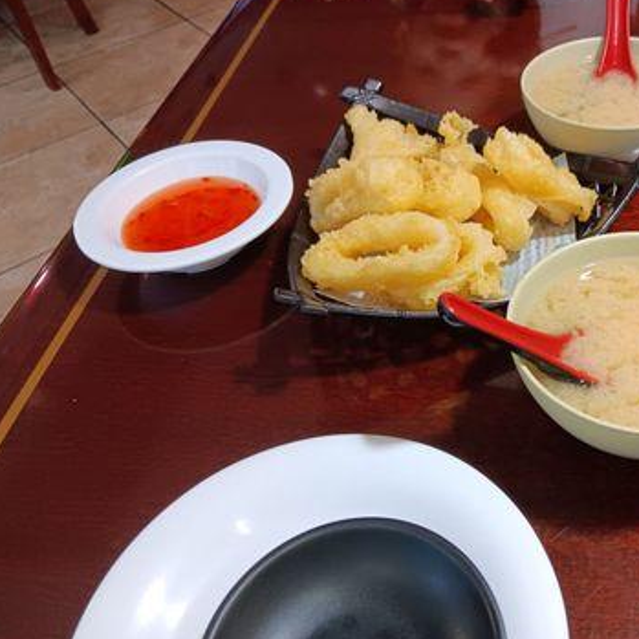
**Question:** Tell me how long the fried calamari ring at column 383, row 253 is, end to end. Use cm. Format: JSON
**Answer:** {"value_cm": 7.3}

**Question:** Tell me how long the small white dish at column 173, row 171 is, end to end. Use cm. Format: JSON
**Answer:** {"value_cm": 12.0}

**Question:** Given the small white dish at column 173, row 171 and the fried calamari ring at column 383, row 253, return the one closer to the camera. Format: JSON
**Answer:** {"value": "fried calamari ring"}

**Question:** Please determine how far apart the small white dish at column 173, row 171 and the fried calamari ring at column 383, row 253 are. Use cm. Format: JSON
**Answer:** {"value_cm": 16.0}

